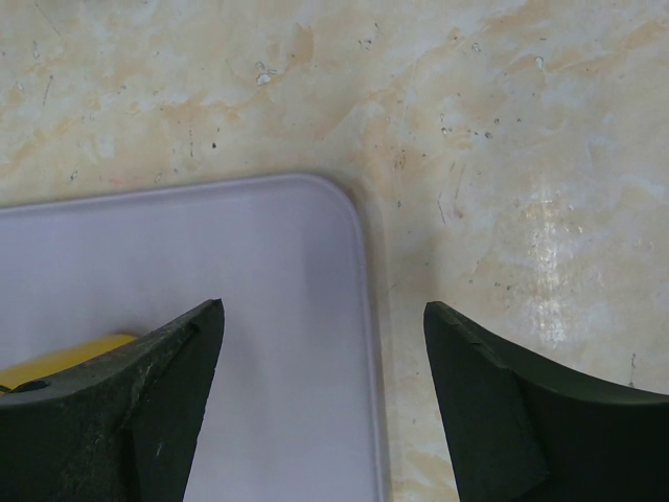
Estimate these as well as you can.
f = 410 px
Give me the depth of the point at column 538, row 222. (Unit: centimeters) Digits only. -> 19.7
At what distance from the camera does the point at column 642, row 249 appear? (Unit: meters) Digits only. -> 0.188
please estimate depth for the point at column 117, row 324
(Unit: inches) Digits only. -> 10.1
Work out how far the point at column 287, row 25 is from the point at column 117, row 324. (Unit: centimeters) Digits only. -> 20.4
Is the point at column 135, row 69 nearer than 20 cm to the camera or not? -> No
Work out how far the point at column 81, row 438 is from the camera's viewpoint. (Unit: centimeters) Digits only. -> 6.4
